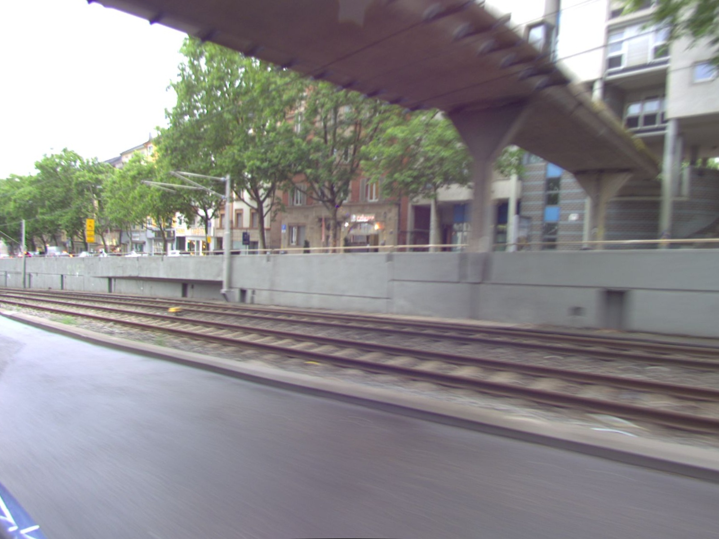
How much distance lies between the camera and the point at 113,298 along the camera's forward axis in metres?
30.8

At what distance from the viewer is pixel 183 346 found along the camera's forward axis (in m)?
10.6

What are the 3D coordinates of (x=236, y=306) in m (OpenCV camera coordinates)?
(-5.70, 1.66, 20.59)

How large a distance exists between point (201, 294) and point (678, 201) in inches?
1040

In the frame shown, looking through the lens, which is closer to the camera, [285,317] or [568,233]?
[285,317]

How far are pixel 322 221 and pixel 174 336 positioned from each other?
28699mm

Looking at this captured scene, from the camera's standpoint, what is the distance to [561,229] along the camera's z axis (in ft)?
92.0

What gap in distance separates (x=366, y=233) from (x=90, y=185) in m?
51.1

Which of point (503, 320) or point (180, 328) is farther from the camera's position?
point (180, 328)

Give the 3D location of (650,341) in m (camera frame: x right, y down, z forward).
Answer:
(6.03, 1.45, 9.45)

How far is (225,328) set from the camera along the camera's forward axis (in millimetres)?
13759

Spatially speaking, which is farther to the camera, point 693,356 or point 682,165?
point 682,165

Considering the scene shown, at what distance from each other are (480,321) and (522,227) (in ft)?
32.3

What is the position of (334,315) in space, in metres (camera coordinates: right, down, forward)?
(-0.91, 1.60, 16.20)

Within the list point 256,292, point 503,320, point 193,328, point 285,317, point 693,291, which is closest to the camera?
point 693,291

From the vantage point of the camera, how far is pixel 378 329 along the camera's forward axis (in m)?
12.7

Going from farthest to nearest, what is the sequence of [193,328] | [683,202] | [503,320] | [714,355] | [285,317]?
1. [683,202]
2. [285,317]
3. [193,328]
4. [503,320]
5. [714,355]

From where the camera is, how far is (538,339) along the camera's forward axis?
10006 mm

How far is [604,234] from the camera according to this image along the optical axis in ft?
70.9

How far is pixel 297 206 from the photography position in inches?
1846

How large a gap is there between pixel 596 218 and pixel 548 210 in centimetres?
292

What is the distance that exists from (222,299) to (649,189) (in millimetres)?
23823

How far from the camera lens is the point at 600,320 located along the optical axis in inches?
430
